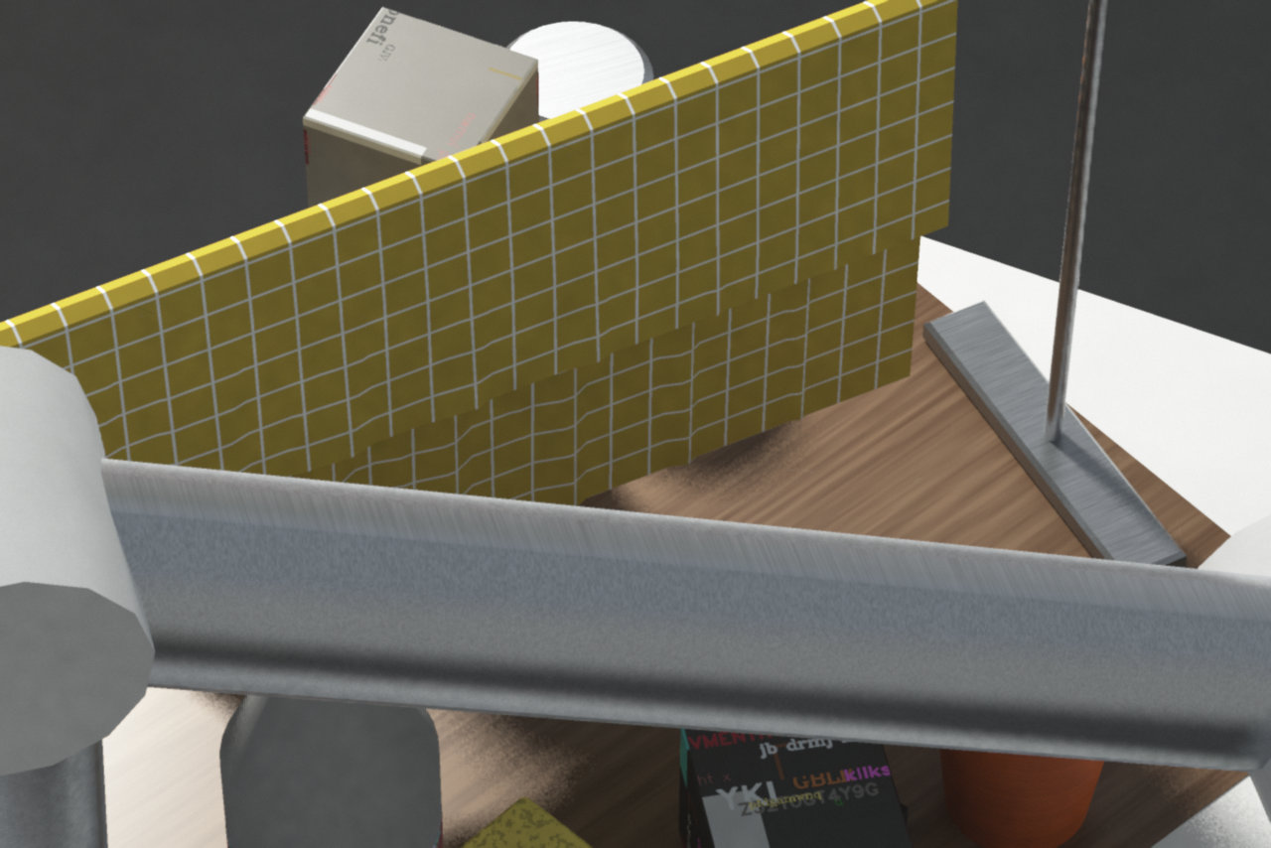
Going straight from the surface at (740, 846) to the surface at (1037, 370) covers 0.3 m.
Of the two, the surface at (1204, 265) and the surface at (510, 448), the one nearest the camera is the surface at (510, 448).
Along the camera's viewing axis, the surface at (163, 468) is 1.2 m out.
